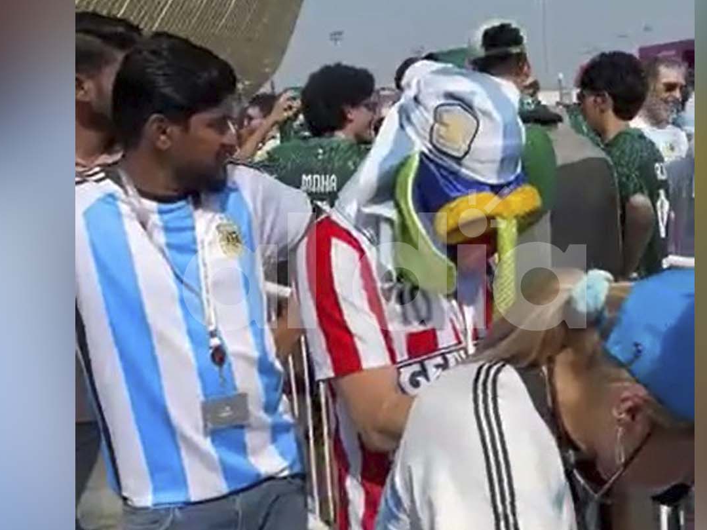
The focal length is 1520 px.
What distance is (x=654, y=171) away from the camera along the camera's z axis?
4.36ft

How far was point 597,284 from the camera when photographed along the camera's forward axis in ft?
4.30

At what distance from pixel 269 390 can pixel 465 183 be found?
9.7 inches

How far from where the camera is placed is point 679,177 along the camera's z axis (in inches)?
51.1

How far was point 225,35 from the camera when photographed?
4.13ft

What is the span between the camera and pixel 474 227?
1.31 m

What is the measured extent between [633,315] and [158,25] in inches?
18.1

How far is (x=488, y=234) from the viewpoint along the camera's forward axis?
1314 millimetres

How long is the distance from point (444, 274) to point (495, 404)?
0.15 m

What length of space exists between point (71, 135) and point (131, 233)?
0.12m

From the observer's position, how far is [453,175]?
1.32 meters

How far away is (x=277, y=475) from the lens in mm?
1331

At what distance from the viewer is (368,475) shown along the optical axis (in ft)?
4.45

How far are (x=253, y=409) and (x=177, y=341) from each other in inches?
3.7

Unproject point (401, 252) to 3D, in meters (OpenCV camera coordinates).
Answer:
(0.04, -0.01, 1.32)

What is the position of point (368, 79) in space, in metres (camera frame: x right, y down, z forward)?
(0.01, -0.16, 1.29)

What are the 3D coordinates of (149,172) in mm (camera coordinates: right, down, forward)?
(-170, -77, 1271)

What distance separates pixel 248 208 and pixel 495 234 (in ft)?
0.71
